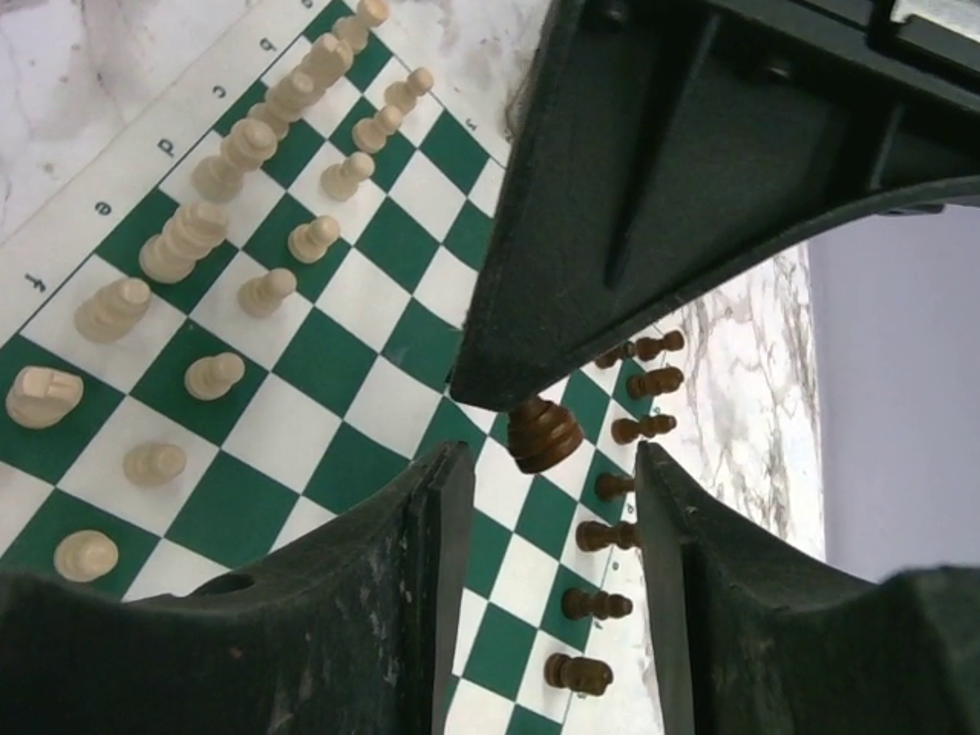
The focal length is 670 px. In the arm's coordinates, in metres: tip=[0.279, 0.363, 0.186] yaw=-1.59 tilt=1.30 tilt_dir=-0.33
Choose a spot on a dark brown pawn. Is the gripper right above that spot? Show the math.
Dark brown pawn: pixel (545, 435)
Spot straight below the gripper: (248, 505)
Offset right in the image ≈ -0.011 m (measured parallel to the ground, though from here the point appears right of the landing spot)
Offset up in the image ≈ 0.002 m
Image right, in the arm's axes = (cos(yaw), sin(yaw)) = (cos(-1.59), sin(-1.59)) = (-0.019, -1.000)
Image up, in the arm's axes = (-sin(yaw), cos(yaw)) = (1.000, -0.019)
Move = offset right * image right + offset up * image up = -0.011 * (-0.019, -1.000) + 0.002 * (1.000, -0.019) = (0.002, 0.011) m
Goal = tip + move = (0.279, 0.363) + (0.002, 0.011) = (0.281, 0.374) m
Length of the move = sqrt(0.002^2 + 0.011^2) = 0.011 m
Lined up (within 0.02 m)? 0.011 < 0.02, so yes
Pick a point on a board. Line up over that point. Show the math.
Board: pixel (339, 406)
Spot straight below the gripper: (248, 505)
Offset right in the image ≈ 0.033 m
Offset up in the image ≈ 0.045 m
Image right, in the arm's axes = (cos(yaw), sin(yaw)) = (cos(-1.59), sin(-1.59)) = (-0.019, -1.000)
Image up, in the arm's axes = (-sin(yaw), cos(yaw)) = (1.000, -0.019)
Move = offset right * image right + offset up * image up = 0.033 * (-0.019, -1.000) + 0.045 * (1.000, -0.019) = (0.044, -0.034) m
Goal = tip + move = (0.279, 0.363) + (0.044, -0.034) = (0.323, 0.329) m
Length of the move = sqrt(0.044^2 + (-0.034)^2) = 0.056 m
Lined up already (within 0.02 m)? 0.056 >= 0.02, so no
